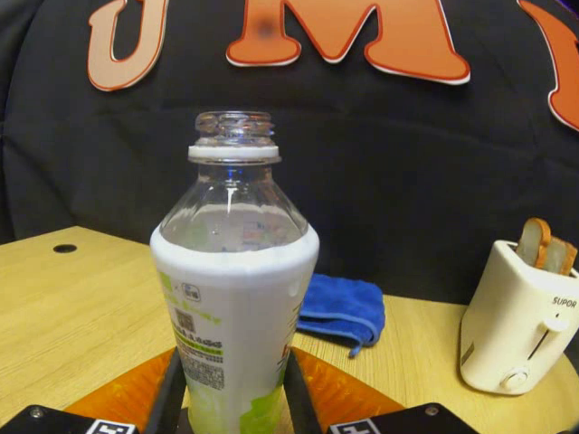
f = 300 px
Camera-wise, the spot at [458, 142] or the spot at [284, 363], which is closer? -> The spot at [284, 363].
Seen from the camera, which is farther off, the spot at [52, 343] or the spot at [80, 420]? -> The spot at [52, 343].
the camera and the spot at [156, 136] less than 600 millimeters apart? True or false? -> True.
Kindly provide the distance between the spot at [284, 363] and the spot at [52, 343]. -> 282 millimeters.
Estimate depth: the spot at [416, 248]. -> 387 millimeters.
If you stretched a string from the spot at [5, 267] straight to the spot at [416, 248], how long would it be? -> 687 millimeters.
Less than 100 millimeters from the camera: is that where the spot at [5, 267] is? True or false? -> False.
